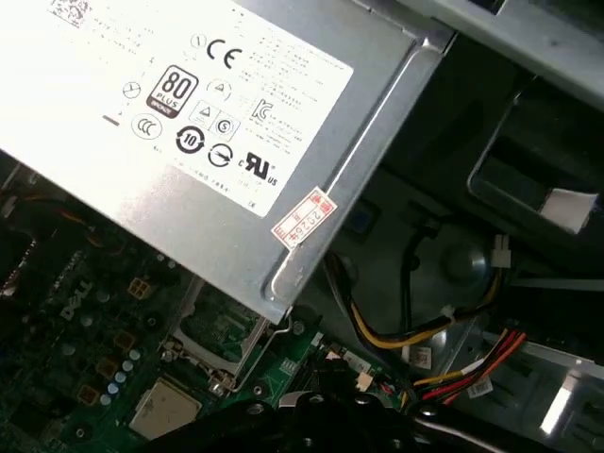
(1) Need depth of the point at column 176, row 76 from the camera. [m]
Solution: 0.089
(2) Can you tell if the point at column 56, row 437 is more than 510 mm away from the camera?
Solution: nope
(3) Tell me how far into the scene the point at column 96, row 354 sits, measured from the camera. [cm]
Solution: 21.6
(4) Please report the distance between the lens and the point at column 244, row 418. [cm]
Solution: 9.6
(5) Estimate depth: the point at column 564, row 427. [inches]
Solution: 8.6
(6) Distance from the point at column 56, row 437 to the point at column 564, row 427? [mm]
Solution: 297
